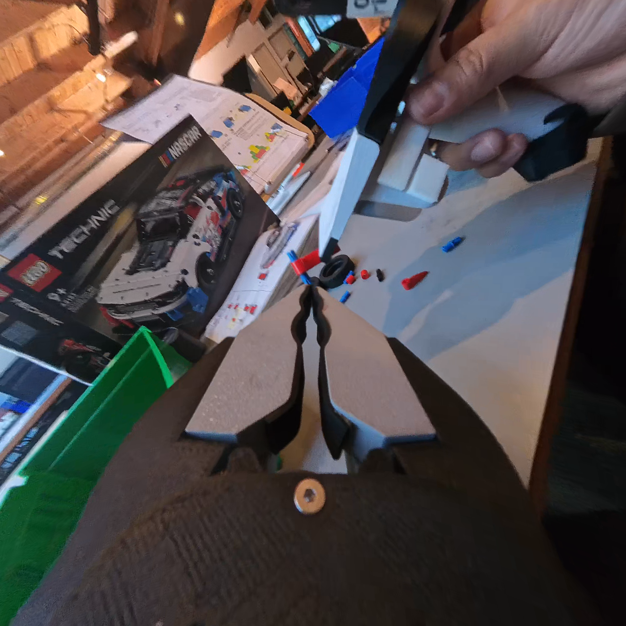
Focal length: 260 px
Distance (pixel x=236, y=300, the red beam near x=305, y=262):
329 millimeters
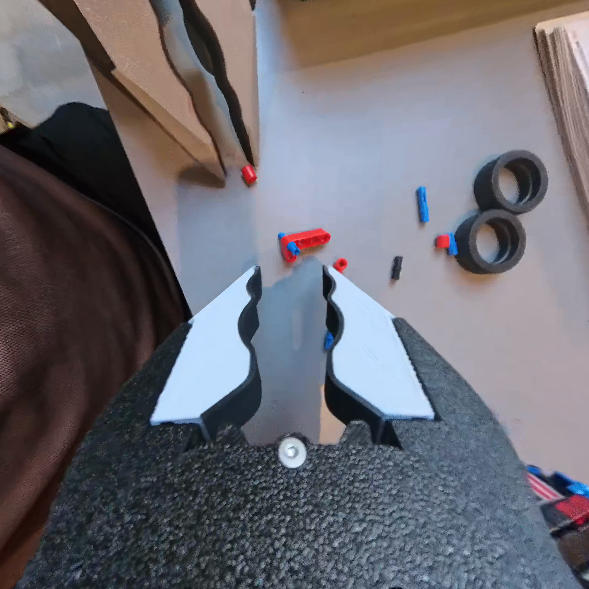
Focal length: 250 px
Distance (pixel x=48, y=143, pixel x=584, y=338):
494 millimeters
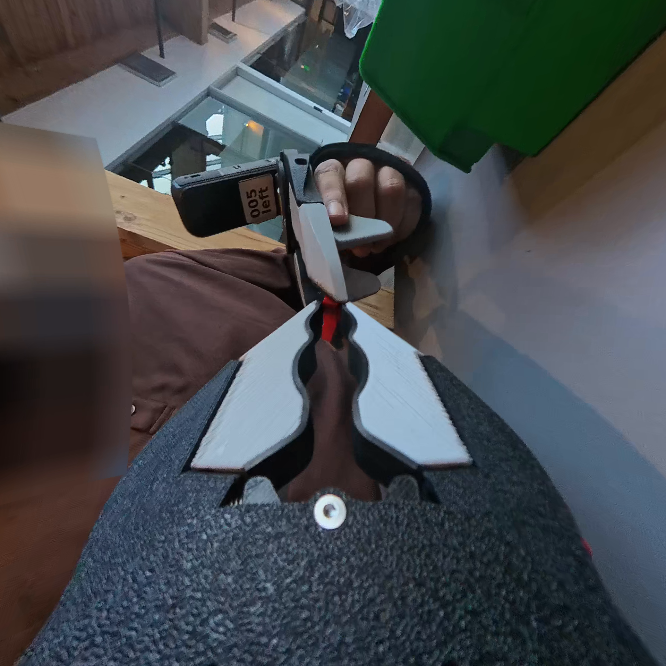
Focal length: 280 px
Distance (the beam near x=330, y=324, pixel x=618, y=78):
163 millimeters
